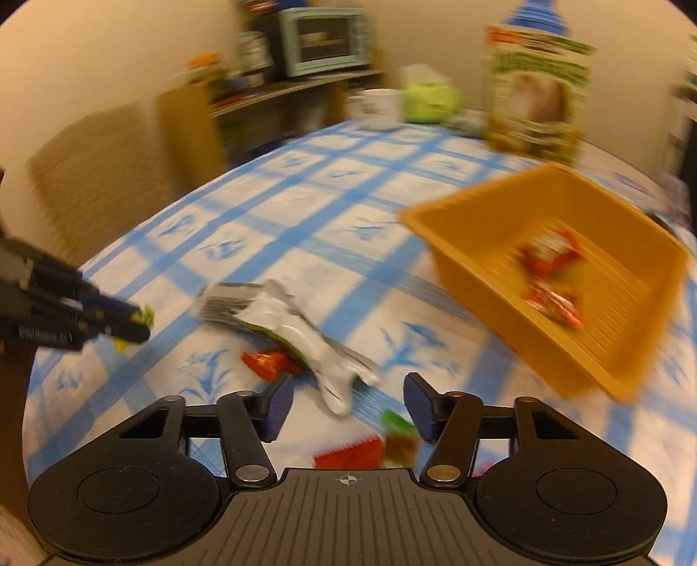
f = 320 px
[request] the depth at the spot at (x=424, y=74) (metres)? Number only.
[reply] 0.599
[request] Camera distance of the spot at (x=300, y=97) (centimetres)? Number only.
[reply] 119.9
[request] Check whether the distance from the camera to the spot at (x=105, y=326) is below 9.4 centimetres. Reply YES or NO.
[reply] NO
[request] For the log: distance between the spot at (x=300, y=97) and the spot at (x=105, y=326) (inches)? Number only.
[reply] 53.5
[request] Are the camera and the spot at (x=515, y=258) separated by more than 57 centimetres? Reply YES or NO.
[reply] NO
